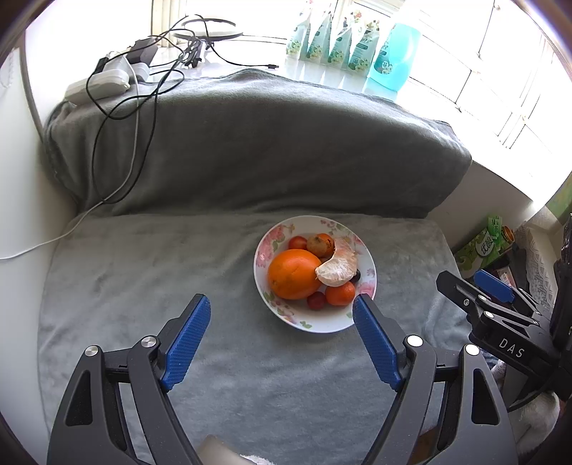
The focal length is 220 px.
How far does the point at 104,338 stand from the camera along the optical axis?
21.2 centimetres

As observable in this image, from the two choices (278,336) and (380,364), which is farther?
(278,336)

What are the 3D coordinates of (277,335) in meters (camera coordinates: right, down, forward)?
(-0.005, 0.127, 0.269)

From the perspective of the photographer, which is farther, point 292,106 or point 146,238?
point 146,238

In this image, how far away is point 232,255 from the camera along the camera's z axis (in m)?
0.32

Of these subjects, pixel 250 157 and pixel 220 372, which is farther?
pixel 250 157

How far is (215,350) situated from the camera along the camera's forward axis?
245 mm

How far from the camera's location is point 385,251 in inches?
14.59

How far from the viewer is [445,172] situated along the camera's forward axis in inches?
13.30

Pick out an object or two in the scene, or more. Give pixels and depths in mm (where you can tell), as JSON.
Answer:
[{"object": "floral white bowl", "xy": [266, 250], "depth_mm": 309}, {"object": "blanket-covered backrest", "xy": [257, 142], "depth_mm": 287}, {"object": "peeled pomelo segment", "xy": [338, 267], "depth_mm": 265}, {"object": "brown fruit", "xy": [317, 244], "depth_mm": 292}, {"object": "small mandarin", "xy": [340, 293], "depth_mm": 271}, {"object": "power strip", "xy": [107, 78]}]

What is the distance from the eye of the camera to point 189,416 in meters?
0.19

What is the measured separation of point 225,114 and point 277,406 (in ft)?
1.22

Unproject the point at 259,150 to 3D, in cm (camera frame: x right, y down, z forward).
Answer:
(-3.2, -12.6, 29.9)

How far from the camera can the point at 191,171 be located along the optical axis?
308 millimetres

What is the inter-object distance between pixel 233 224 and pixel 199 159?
118 millimetres

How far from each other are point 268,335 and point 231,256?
12.5 centimetres

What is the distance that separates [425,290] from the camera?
33.5 centimetres

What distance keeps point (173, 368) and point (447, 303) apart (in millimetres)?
451
